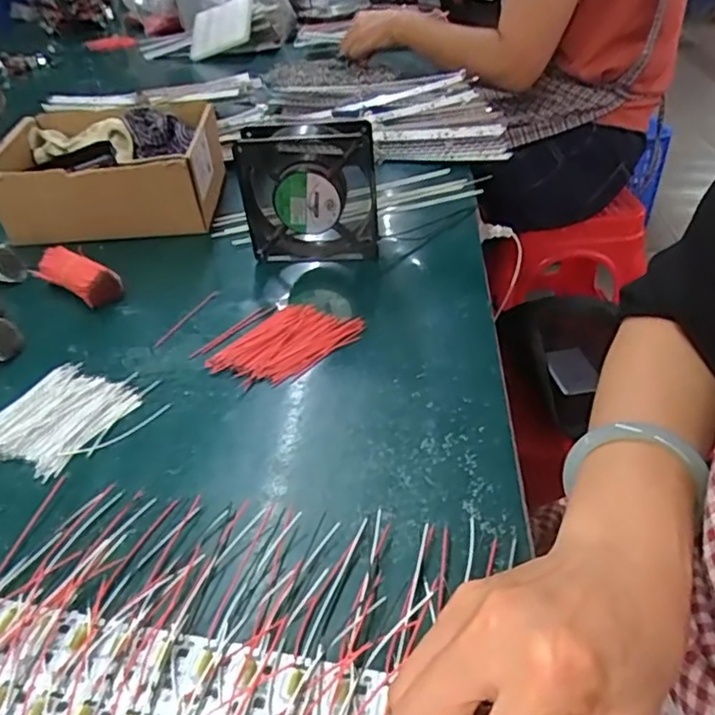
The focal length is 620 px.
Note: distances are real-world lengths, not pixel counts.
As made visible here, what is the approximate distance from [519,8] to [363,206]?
21.64 inches

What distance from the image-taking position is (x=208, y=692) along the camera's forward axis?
0.281 meters

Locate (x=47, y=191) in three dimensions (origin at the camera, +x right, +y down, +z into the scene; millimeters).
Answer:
(-296, -159, 586)

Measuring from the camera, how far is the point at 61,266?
1.821 ft

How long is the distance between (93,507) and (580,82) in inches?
39.27

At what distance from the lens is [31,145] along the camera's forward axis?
67.1cm

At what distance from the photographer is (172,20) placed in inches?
59.89

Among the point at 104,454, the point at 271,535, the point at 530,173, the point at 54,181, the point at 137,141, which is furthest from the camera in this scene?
the point at 530,173

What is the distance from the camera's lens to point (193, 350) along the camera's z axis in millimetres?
494

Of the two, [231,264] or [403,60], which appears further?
[403,60]

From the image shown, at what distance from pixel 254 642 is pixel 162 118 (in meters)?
0.591

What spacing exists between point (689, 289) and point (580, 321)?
41.9cm

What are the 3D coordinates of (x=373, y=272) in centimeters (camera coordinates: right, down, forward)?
(1.5, -8.0, 58.4)

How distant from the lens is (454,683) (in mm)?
214

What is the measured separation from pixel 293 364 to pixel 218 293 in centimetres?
12.8

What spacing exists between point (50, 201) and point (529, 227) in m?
0.795

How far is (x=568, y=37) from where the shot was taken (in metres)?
0.976

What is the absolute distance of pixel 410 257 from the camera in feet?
1.944

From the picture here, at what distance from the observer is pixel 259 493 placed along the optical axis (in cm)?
37.3

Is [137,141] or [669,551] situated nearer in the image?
[669,551]

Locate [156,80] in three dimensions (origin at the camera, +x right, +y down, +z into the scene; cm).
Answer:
(-43.9, -60.4, 134.6)

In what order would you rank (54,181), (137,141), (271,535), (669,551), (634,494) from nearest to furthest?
(669,551) → (634,494) → (271,535) → (54,181) → (137,141)

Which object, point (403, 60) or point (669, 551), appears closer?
point (669, 551)
